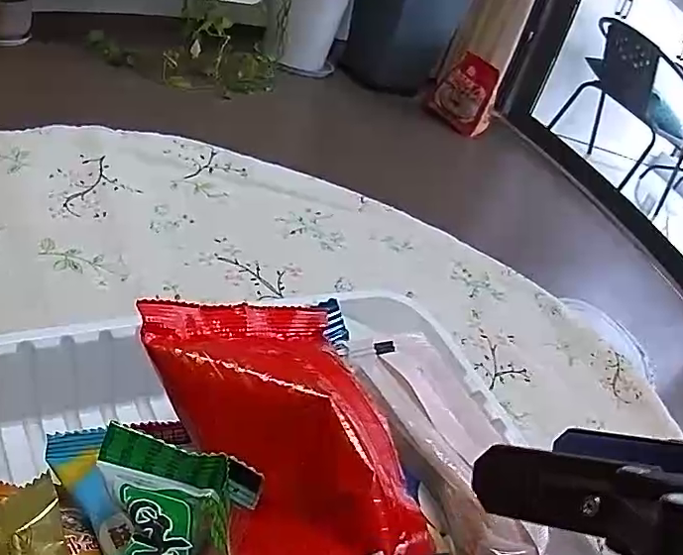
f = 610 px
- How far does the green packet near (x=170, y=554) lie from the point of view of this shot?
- 13 cm
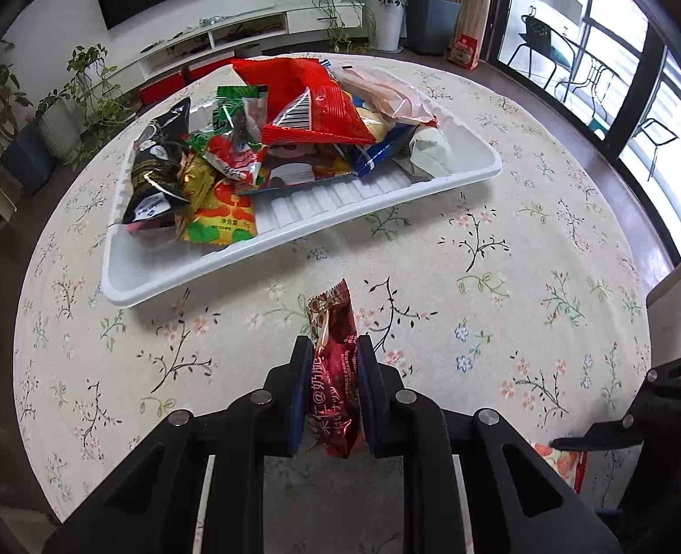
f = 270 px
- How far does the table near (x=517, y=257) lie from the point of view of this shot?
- 14 cm
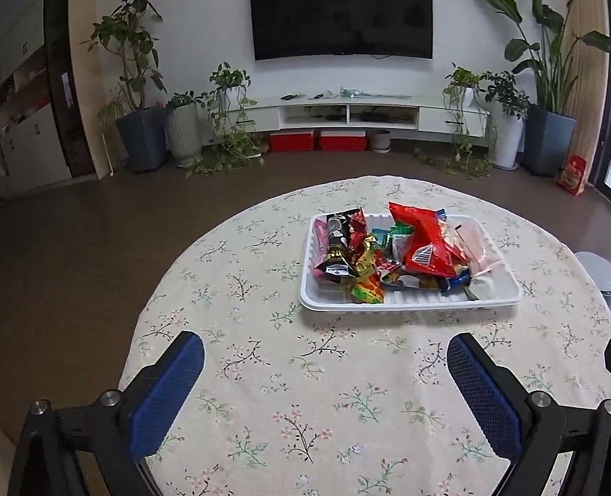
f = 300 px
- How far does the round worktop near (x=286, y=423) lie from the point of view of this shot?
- 24 cm
